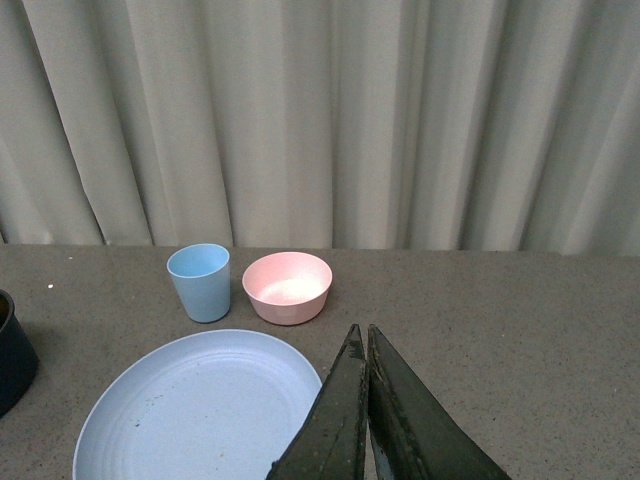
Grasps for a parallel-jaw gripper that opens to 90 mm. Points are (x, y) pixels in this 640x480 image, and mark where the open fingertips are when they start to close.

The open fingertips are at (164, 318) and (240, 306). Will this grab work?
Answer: No

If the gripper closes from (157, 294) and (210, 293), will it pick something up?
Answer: No

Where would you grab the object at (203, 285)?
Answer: [[167, 296], [238, 284]]

